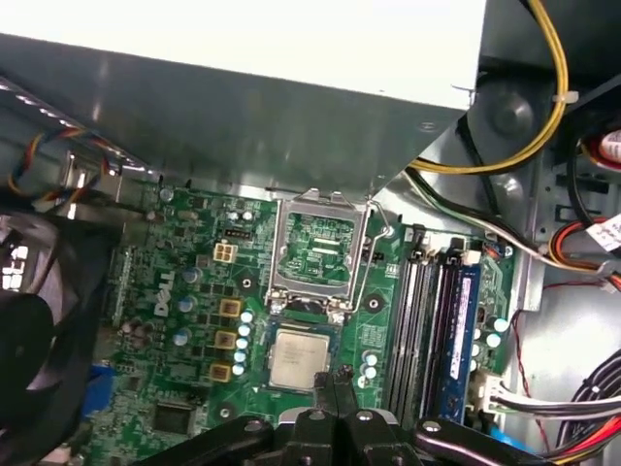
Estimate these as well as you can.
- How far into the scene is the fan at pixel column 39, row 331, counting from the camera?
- About 0.134 metres.
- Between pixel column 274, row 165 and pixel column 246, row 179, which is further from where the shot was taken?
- The more distant is pixel column 246, row 179.
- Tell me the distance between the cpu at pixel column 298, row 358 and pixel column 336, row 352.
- Around 0.022 metres.
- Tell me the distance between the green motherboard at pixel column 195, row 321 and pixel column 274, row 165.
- It's about 0.108 metres.
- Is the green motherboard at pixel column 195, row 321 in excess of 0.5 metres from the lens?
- nope
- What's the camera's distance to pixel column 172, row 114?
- It's roughly 0.126 metres from the lens.
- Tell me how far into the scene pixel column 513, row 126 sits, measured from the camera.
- Depth: 0.246 metres.
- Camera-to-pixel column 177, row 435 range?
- 0.218 metres, roughly.
